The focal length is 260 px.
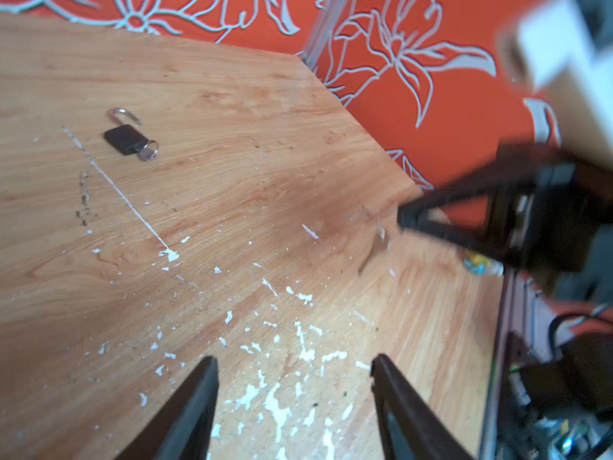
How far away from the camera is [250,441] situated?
0.198 m

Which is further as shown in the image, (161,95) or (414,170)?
(414,170)

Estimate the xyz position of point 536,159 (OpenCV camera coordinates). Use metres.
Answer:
(0.134, -0.039, 0.157)

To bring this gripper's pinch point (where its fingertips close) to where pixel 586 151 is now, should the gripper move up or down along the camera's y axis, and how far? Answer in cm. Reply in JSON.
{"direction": "up", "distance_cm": 8.9}

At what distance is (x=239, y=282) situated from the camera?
0.852ft

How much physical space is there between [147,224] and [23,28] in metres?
0.290

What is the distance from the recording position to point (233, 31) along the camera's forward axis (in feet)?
1.748

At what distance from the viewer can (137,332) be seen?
0.639ft

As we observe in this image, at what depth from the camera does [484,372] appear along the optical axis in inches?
14.87

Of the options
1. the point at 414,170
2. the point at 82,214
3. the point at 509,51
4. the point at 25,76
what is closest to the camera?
the point at 509,51

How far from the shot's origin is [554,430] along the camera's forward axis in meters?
0.368

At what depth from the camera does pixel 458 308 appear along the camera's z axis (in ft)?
1.405

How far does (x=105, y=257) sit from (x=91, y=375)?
0.274 feet

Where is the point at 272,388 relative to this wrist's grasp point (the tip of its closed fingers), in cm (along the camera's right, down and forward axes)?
(-2.4, 7.9, 12.9)

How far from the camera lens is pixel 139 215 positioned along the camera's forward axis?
242 millimetres

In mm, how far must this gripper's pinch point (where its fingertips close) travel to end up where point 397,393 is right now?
37

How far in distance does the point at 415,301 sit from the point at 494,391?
0.142 meters

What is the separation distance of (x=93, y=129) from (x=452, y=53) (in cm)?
66.6

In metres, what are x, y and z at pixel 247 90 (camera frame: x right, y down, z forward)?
(-0.110, -0.242, 0.465)

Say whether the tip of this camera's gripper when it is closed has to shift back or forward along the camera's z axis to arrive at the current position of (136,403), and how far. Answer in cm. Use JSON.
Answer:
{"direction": "forward", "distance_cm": 7.9}

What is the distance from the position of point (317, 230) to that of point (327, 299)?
9.2cm

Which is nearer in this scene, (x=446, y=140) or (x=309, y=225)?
(x=309, y=225)

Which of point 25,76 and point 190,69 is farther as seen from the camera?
point 190,69

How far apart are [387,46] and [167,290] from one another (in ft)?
2.276

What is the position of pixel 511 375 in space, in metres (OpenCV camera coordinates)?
(0.293, 0.195, 0.393)

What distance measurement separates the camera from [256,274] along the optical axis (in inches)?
10.82

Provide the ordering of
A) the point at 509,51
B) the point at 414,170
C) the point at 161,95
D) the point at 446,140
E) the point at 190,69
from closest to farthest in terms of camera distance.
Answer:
the point at 509,51, the point at 161,95, the point at 190,69, the point at 446,140, the point at 414,170
